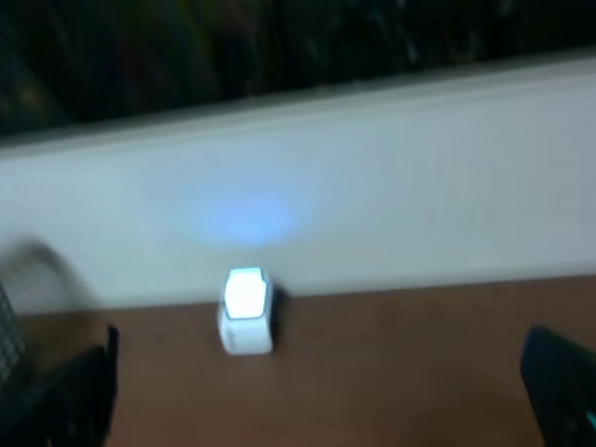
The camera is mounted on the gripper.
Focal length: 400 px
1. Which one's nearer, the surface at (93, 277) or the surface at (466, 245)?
Measured from the camera, the closer of the surface at (93, 277) and the surface at (466, 245) is the surface at (466, 245).
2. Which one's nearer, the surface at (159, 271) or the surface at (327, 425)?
Measured from the camera, the closer of the surface at (159, 271) and the surface at (327, 425) is the surface at (327, 425).
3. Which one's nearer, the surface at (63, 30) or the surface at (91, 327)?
Measured from the camera, the closer of the surface at (63, 30) and the surface at (91, 327) is the surface at (63, 30).
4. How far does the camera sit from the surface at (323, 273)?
The camera is separated from the surface at (323, 273) by 31.8 inches.
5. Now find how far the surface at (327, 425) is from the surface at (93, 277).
The distance from the surface at (93, 277) to the surface at (327, 425) is 24.0 inches.
